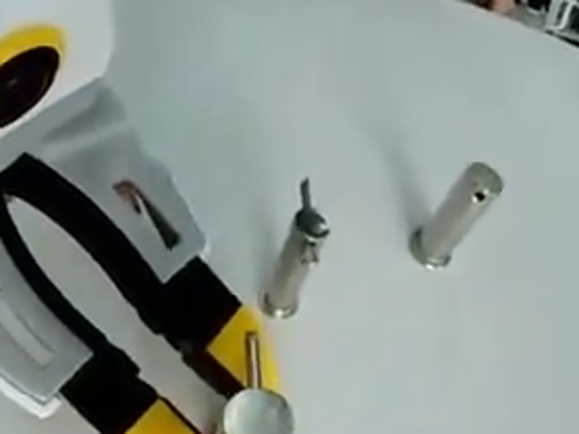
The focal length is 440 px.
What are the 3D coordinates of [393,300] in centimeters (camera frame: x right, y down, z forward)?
(5.3, 4.0, 21.5)

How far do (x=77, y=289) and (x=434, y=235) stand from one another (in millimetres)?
177

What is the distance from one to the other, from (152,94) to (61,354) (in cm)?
20.8

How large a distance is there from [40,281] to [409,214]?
203 mm

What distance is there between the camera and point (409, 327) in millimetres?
208

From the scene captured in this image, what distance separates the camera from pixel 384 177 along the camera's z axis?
10.55 inches

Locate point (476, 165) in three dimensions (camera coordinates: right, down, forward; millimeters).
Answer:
(88, -26, 194)

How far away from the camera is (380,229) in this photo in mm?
241

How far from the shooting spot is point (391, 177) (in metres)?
0.269

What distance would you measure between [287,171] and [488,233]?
0.133 meters

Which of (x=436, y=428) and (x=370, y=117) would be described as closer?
(x=436, y=428)

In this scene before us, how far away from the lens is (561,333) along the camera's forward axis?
22.8 centimetres

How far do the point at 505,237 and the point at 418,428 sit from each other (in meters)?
0.144

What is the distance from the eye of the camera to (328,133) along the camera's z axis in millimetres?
281

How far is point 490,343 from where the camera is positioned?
0.212 m

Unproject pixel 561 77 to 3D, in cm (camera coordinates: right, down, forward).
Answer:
(35.9, -19.1, 48.0)

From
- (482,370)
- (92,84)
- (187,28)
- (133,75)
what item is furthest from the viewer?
(187,28)

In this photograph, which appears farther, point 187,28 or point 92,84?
point 187,28

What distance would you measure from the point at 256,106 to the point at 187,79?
0.172 feet

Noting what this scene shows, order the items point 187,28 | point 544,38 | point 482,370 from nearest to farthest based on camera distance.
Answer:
point 482,370 < point 187,28 < point 544,38

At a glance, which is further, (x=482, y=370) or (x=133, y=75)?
(x=133, y=75)

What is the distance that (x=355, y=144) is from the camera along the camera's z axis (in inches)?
11.05

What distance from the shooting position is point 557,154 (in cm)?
35.0
